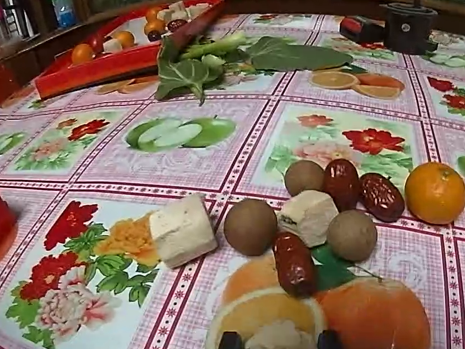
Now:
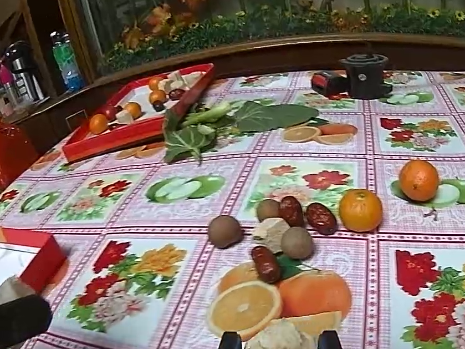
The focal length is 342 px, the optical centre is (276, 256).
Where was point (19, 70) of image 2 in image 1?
[10, 6]
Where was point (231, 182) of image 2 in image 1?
[245, 130]
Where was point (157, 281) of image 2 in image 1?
[130, 271]
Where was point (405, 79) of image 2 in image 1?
[447, 40]
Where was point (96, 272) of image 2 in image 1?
[47, 248]
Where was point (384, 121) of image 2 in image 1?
[433, 81]
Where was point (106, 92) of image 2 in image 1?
[98, 26]
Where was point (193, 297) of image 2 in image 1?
[184, 306]
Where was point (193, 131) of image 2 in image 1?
[195, 65]
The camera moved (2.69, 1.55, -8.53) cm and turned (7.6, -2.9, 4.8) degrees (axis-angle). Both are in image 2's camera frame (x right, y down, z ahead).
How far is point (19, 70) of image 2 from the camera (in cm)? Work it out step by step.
Same point in image 1: (10, 6)
Lens distortion: too large to triangulate
Depth by eye ≈ 123.4 cm
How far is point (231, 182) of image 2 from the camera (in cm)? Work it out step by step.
Same point in image 1: (245, 130)
Lens distortion: too large to triangulate
Depth by eye ≈ 32.1 cm
